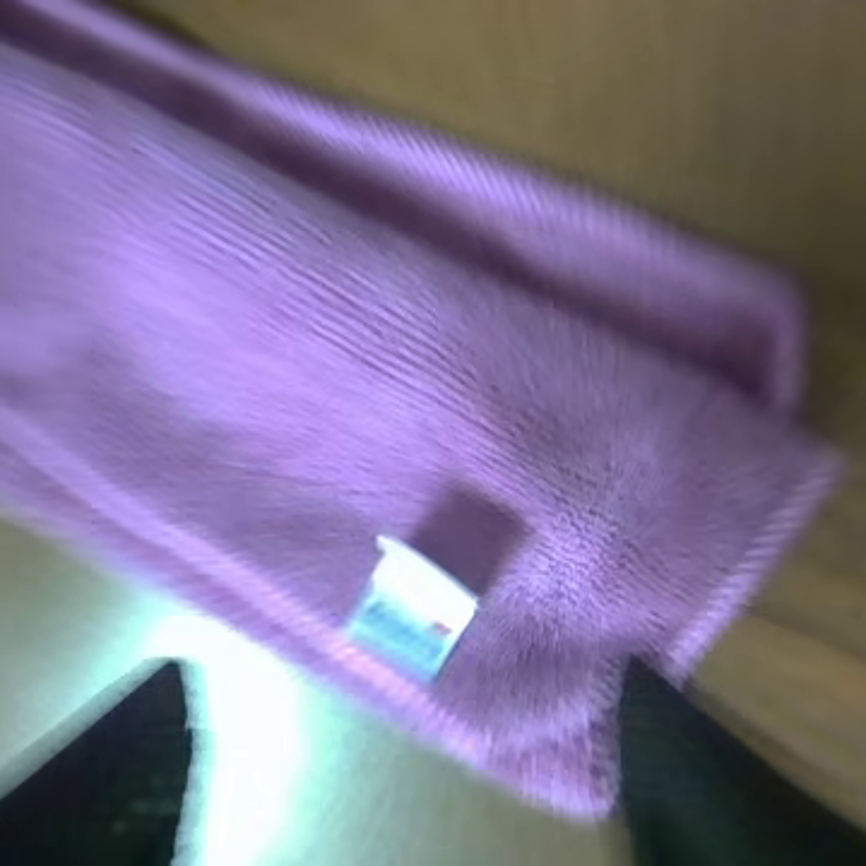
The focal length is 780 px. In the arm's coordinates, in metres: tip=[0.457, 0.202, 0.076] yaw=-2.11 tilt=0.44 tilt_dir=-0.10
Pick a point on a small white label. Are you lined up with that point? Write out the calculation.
Small white label: pixel (412, 614)
Going straight down, the gripper lands at: (466, 575)
Error right in the picture ≈ -0.013 m
Error up in the picture ≈ -0.010 m
Picture right, in the arm's axes = (cos(yaw), sin(yaw)) = (cos(-2.11), sin(-2.11)) = (-0.513, -0.858)
Picture up, in the arm's axes = (-sin(yaw), cos(yaw)) = (0.858, -0.513)
Move = error right * picture right + error up * picture up = -0.013 * (-0.513, -0.858) + (-0.010) * (0.858, -0.513) = (-0.002, 0.016) m
New position = tip + move = (0.457, 0.202) + (-0.002, 0.016) = (0.455, 0.218) m
Length of the move = sqrt((-0.002)^2 + 0.016^2) = 0.016 m
Lined up (within 0.02 m)? 0.016 < 0.02, so yes
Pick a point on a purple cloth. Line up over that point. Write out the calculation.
Purple cloth: pixel (232, 323)
Going straight down, the gripper lands at: (466, 575)
Error right in the picture ≈ -0.054 m
Error up in the picture ≈ 0.056 m
Picture right, in the arm's axes = (cos(yaw), sin(yaw)) = (cos(-2.11), sin(-2.11)) = (-0.513, -0.858)
Picture up, in the arm's axes = (-sin(yaw), cos(yaw)) = (0.858, -0.513)
Move = error right * picture right + error up * picture up = -0.054 * (-0.513, -0.858) + 0.056 * (0.858, -0.513) = (0.076, 0.018) m
New position = tip + move = (0.457, 0.202) + (0.076, 0.018) = (0.533, 0.220) m
Length of the move = sqrt(0.076^2 + 0.018^2) = 0.078 m
Lined up already (within 0.02 m)? 0.078 >= 0.02, so no
